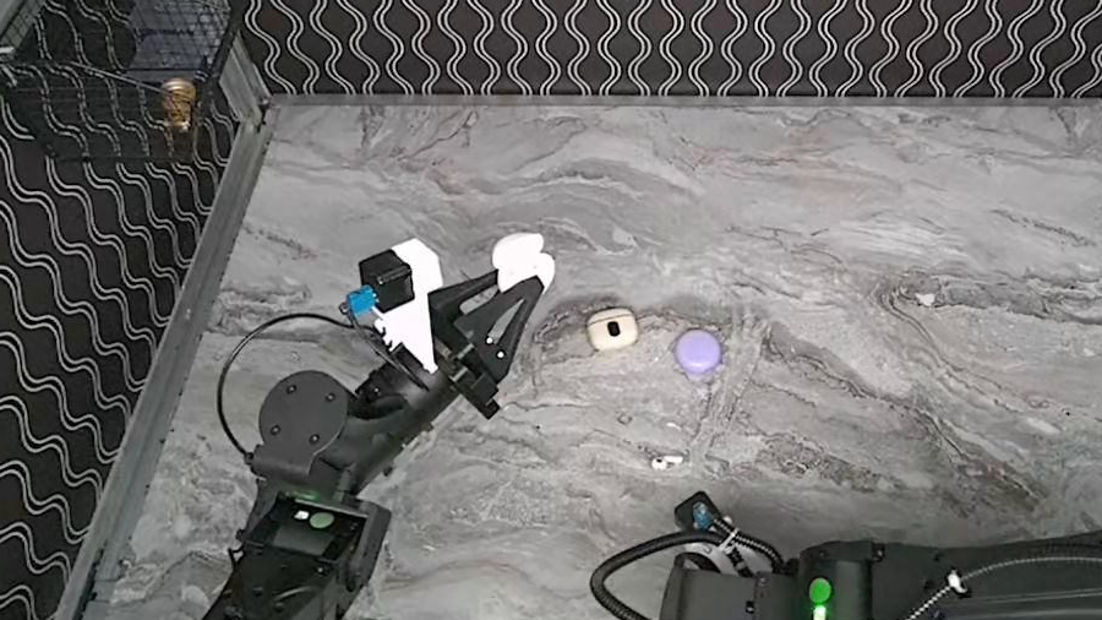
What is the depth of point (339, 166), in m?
1.162
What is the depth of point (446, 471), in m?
0.915
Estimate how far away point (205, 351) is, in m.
1.003
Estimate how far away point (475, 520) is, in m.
0.885
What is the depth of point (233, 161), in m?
1.228
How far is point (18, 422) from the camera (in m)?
0.811
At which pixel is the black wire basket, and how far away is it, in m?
(113, 32), 0.955 m
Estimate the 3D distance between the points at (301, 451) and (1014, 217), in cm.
87.3
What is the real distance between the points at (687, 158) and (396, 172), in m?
0.369
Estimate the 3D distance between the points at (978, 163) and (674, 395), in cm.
51.6
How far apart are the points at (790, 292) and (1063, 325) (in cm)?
30.3
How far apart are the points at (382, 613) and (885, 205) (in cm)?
71.4
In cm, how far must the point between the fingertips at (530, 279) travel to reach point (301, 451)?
21.8
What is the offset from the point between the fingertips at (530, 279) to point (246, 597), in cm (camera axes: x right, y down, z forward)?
-15.5, 18.1, -16.1
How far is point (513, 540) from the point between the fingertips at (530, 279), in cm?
30.5
